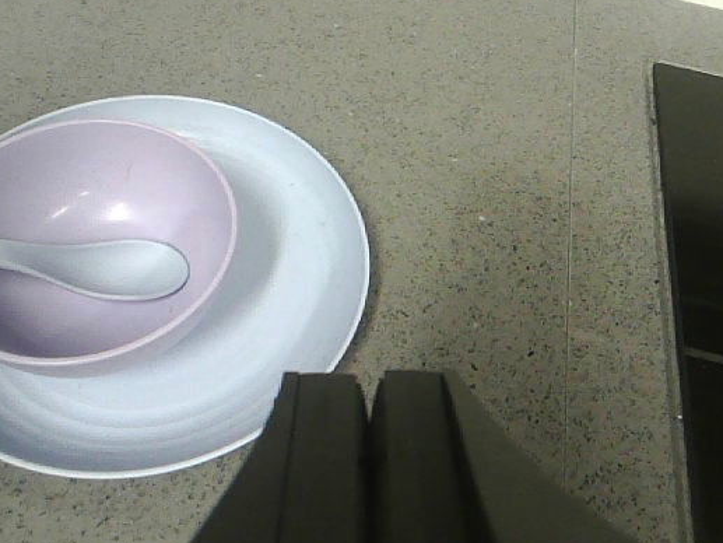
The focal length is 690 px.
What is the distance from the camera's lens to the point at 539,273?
398 mm

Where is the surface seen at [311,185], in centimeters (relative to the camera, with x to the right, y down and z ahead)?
(-2.9, -4.9, 39.3)

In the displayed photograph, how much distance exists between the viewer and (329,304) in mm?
355

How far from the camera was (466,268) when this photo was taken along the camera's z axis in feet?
1.294

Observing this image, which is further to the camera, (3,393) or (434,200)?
(434,200)

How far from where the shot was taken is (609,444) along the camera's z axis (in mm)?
344

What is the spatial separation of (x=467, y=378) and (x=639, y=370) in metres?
0.094

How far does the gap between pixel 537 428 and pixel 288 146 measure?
20.4 cm

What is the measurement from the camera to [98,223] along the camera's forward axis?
1.188ft

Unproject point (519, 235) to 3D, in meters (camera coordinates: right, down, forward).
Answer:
(0.094, -0.021, 0.413)

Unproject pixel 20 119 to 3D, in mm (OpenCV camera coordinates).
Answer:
(-206, -92, 420)

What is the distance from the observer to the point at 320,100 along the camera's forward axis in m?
0.460

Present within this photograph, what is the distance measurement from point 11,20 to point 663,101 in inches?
18.03

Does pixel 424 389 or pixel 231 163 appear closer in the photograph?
pixel 424 389

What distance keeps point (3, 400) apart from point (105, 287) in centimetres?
6.7

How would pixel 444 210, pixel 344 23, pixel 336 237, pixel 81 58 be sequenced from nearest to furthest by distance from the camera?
pixel 336 237
pixel 444 210
pixel 81 58
pixel 344 23

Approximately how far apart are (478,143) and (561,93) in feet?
0.295

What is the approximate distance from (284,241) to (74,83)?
185 millimetres

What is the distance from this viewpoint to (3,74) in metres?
0.440

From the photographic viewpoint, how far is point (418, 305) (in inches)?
14.80

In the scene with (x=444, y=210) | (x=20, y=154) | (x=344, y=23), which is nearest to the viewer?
(x=20, y=154)

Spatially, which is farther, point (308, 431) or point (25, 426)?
point (25, 426)

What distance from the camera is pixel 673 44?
0.545 m
